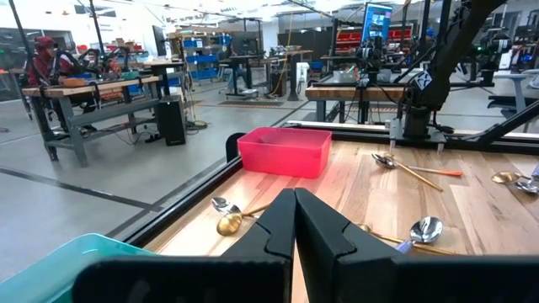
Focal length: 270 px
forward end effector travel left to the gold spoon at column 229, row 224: 24.6 cm
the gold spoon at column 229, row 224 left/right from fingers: 7.3 cm left
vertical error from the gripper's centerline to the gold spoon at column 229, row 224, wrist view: 17.9 cm down
